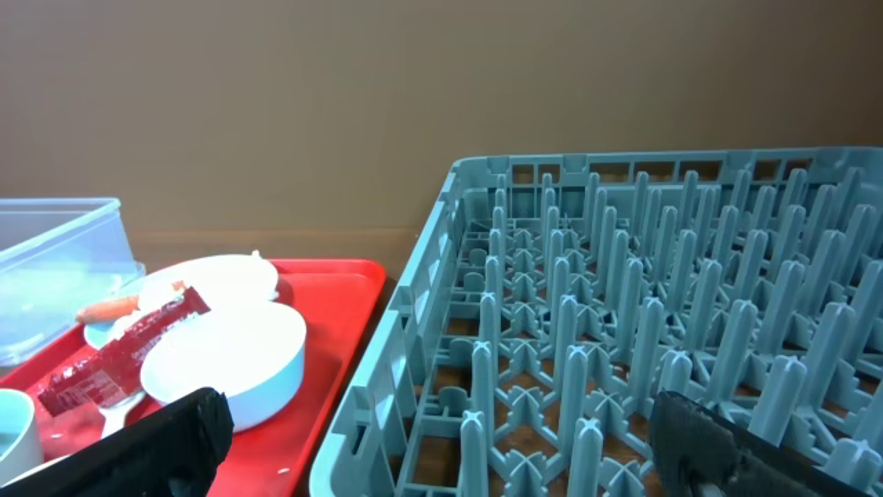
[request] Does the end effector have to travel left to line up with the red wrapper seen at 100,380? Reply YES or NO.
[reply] YES
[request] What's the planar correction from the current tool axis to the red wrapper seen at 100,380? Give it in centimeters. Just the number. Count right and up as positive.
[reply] -25.9, -16.2
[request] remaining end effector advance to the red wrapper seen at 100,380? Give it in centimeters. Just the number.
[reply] 19.2
